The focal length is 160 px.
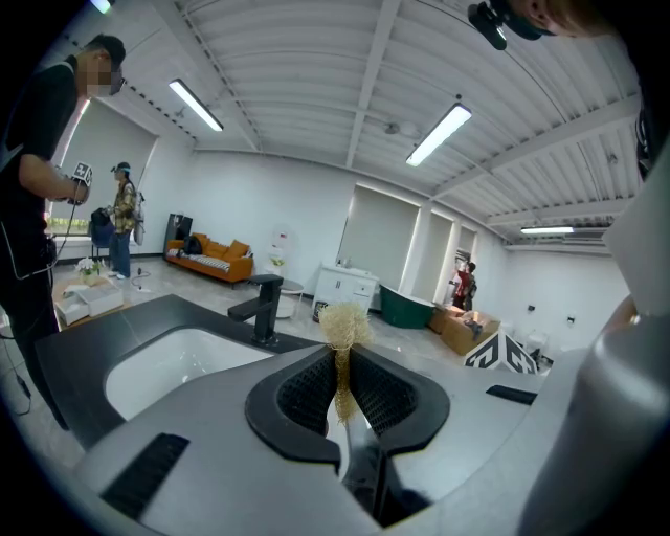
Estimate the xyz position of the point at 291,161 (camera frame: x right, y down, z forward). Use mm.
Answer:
(-1010, -2168, 2852)

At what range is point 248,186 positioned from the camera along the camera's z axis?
2.804 metres

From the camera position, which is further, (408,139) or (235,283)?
(235,283)

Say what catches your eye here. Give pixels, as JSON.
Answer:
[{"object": "straw-coloured fibre scrub brush", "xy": [342, 327]}]

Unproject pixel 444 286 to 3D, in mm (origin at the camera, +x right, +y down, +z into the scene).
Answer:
(2450, 466, 3354)

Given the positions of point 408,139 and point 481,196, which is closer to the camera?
point 408,139

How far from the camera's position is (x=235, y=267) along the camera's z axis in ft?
7.785

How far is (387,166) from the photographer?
106.22 inches

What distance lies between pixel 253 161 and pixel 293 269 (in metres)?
2.477

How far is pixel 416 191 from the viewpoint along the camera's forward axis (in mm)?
2929

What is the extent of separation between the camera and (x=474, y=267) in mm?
2919

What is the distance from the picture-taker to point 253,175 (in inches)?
109.93

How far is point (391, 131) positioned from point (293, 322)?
2.621m

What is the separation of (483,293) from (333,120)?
520.2 cm

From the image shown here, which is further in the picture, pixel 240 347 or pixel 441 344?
pixel 441 344

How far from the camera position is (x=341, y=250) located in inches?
125.18

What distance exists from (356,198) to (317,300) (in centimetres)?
217.3

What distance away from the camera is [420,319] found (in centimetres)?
275.2
